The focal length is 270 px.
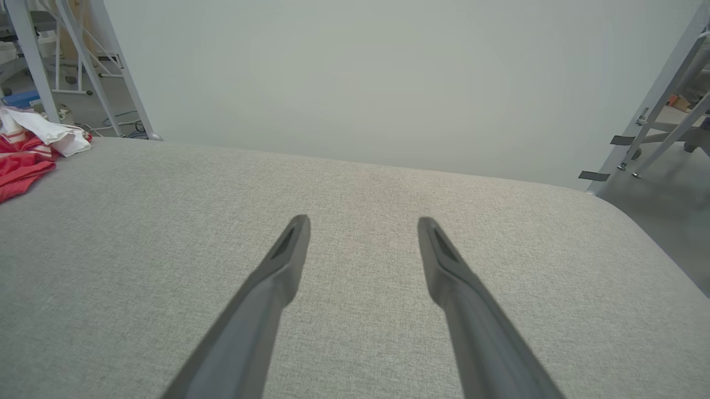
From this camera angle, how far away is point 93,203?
1.069 feet

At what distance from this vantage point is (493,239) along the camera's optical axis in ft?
1.026

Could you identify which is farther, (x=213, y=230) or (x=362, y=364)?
(x=213, y=230)

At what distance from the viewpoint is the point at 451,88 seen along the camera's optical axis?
0.563m

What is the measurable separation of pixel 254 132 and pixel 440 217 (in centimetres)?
55.9

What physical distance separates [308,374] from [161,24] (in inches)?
30.04

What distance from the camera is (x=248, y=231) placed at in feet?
0.980

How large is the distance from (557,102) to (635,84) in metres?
0.138

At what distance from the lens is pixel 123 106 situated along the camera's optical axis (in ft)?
5.358

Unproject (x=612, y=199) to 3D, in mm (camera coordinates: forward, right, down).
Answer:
(1140, 1115, 1)

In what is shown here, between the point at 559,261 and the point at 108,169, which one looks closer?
the point at 559,261

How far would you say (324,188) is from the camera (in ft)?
1.238

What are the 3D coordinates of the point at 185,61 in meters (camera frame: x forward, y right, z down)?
(0.630, -0.400, -0.326)

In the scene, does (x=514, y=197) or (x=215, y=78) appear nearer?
(x=514, y=197)

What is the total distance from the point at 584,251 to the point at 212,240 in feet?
1.382

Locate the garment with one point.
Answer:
(25,149)

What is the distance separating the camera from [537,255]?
0.983 feet

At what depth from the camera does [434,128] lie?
0.619 metres
